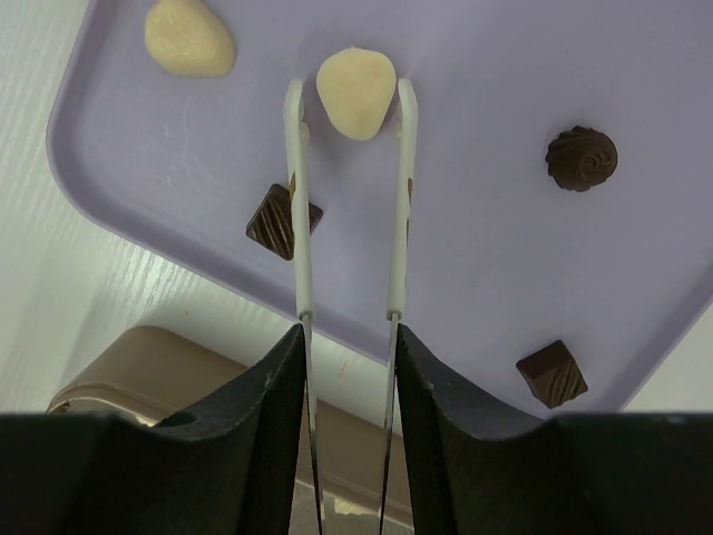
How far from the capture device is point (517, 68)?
190 millimetres

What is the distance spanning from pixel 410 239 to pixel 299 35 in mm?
102

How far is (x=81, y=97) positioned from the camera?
185 mm

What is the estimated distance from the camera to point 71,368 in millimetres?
226

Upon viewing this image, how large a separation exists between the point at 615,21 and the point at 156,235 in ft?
0.740

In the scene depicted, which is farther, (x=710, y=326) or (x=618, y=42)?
(x=710, y=326)

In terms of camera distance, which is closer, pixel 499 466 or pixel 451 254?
pixel 499 466

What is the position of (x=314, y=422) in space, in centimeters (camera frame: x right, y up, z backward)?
(-2.0, -7.7, -21.7)

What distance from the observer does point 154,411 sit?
0.174 metres

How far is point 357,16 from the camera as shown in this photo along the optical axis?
181 mm

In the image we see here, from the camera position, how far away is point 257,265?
21.1 centimetres

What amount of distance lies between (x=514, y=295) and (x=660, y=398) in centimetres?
11.3

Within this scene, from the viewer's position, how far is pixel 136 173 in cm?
19.6

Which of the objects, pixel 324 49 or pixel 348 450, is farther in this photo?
pixel 348 450

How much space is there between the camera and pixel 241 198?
202 millimetres

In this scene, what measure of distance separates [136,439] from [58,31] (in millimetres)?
209

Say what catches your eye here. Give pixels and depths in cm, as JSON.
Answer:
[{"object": "cream chocolate", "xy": [357, 93], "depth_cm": 17.6}, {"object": "lavender tray", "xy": [479, 256], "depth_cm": 21.5}]

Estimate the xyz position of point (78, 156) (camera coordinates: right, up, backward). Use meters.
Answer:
(-0.123, 0.050, -0.192)
